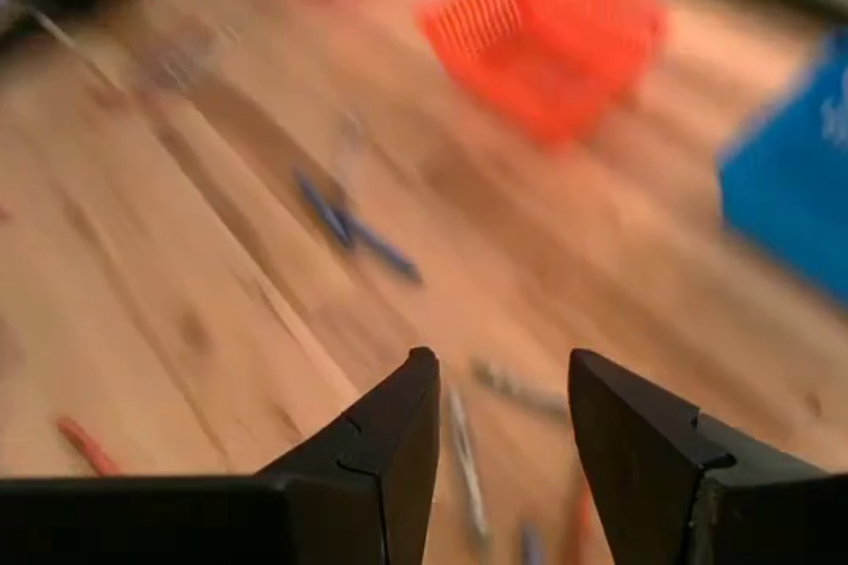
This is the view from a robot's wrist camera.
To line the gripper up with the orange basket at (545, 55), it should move 5 centimetres to the right and 8 centimetres up.
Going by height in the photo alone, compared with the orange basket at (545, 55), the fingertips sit lower.
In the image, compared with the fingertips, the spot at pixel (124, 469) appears lower.
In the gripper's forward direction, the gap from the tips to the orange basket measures 34 centimetres.
